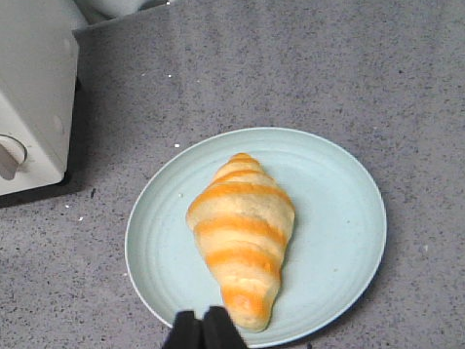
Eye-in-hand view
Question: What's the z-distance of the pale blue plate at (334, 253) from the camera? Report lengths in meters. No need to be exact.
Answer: 0.36

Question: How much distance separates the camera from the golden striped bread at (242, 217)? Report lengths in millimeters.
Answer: 347

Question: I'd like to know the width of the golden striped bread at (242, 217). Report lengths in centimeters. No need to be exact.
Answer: 7

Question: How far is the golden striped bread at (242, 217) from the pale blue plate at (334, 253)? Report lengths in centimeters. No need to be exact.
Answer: 8

